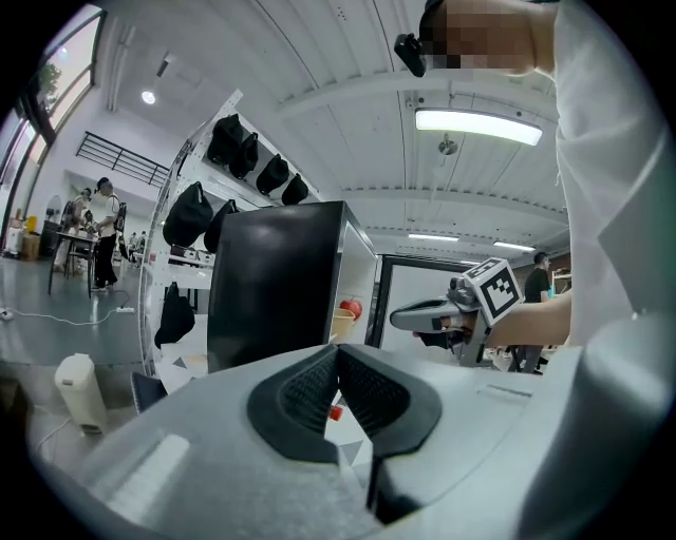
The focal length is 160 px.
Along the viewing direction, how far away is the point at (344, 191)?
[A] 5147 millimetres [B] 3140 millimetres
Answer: [B] 3140 millimetres
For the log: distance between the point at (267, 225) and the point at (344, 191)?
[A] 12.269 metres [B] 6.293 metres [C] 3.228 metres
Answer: [C] 3.228 metres
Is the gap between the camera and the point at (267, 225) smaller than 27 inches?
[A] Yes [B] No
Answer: [A] Yes
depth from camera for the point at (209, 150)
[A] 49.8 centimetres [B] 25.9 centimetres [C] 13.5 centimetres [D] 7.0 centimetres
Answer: [A] 49.8 centimetres
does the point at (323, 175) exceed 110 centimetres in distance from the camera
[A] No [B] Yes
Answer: [B] Yes
